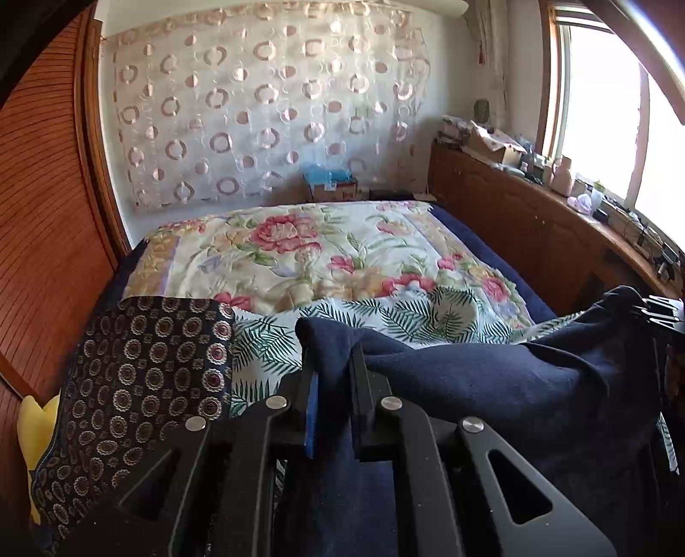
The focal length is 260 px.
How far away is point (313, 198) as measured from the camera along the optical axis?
1.576 meters

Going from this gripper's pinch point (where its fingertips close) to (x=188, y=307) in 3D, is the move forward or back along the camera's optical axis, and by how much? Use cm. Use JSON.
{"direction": "forward", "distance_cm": 4.2}

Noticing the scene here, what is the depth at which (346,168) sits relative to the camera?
1.711 metres

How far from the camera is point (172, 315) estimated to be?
0.166 m

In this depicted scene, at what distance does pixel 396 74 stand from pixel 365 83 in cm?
24.5

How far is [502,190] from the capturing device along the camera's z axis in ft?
4.096

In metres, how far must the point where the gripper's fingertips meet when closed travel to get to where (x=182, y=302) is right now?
0.125

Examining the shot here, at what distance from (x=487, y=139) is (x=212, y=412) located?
1.784m

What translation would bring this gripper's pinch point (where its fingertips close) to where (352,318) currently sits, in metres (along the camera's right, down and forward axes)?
(0.036, 0.034, 0.468)

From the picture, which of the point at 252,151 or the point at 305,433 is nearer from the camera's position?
the point at 305,433

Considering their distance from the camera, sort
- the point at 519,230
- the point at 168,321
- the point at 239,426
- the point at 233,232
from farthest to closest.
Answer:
the point at 519,230 > the point at 233,232 > the point at 168,321 > the point at 239,426

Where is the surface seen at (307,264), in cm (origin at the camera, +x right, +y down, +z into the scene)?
(-8.9, -7.1, 80.2)

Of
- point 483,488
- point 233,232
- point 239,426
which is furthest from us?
point 233,232

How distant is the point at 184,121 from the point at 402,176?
62.97 inches

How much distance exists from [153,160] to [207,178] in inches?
16.97

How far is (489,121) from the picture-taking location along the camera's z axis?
145.6cm

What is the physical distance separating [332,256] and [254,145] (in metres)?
1.147

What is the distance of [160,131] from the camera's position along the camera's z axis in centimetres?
119.3

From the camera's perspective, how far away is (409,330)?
0.586 meters

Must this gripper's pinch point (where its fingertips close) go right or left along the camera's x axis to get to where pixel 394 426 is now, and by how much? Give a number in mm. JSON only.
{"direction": "right", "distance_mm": 18}

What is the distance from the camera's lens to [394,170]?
5.882 ft

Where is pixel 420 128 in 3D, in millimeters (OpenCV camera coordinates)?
(626, -1186, 1631)

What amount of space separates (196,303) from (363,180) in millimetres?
1815

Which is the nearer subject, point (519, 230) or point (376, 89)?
point (519, 230)

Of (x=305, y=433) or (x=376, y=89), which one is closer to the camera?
(x=305, y=433)

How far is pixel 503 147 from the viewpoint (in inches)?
46.18

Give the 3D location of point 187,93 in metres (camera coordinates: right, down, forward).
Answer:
(-0.922, -1.205, 1.104)
